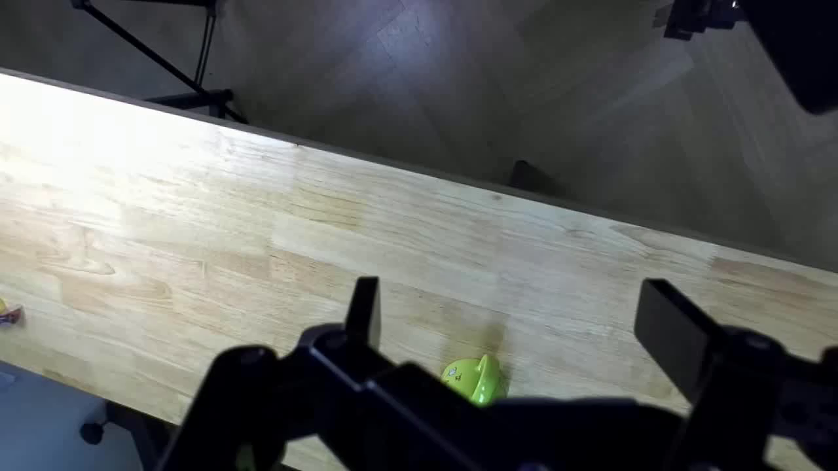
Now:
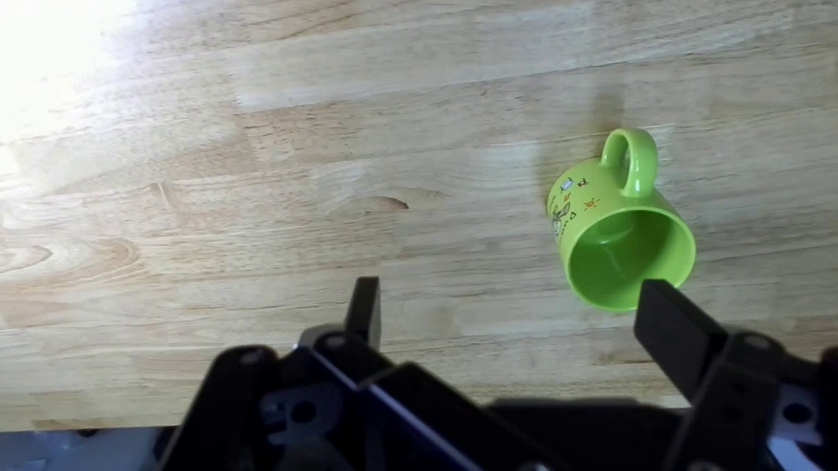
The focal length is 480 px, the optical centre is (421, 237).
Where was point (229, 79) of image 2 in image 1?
[271, 226]
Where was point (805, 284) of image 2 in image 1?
out of view
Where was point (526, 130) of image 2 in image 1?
[440, 326]
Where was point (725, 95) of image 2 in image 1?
[564, 356]
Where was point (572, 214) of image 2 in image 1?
hidden
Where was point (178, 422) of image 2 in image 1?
[146, 411]
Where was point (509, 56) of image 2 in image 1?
[441, 283]
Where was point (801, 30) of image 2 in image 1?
[614, 340]
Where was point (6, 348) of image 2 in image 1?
[52, 315]
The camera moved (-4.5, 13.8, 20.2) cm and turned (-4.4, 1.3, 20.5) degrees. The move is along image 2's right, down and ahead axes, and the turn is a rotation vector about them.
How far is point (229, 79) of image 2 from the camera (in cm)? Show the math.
Same point in image 1: (271, 226)
Lens distortion: small
Corrected for the turn = (271, 226) rotated by (4.4, -1.3, -20.5) degrees = (258, 245)
Shift in y = 245 - 79 = 166 px
Pixels from centre = 245 - 237 = 8 px
Depth = (focal length · move down - pixels from centre · move ahead) / shift = (480 · 13.8 - 8 · 20.2) / 166 = (6624 - 161.6) / 166 = 6462.4 / 166 = 38.9 cm
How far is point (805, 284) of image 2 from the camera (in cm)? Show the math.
Same point in image 1: out of view, so can't triangulate
Depth ≈ 43.3 cm
